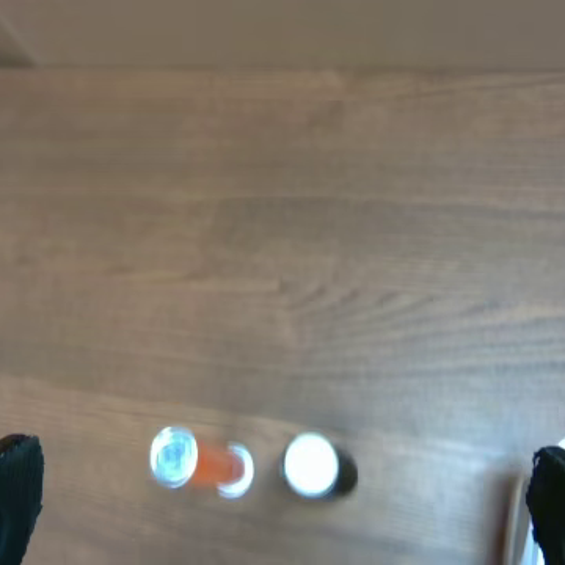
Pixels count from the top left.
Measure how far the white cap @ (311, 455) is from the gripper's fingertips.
21 cm
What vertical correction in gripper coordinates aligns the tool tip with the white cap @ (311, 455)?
down 14 cm
